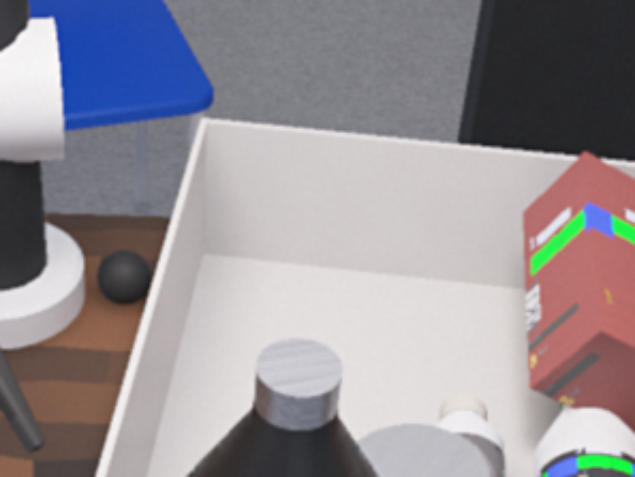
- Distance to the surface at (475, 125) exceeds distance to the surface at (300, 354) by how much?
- 185.0 centimeters
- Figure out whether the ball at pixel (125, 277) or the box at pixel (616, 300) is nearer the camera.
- The box
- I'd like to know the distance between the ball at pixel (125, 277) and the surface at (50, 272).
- 5.3 centimeters
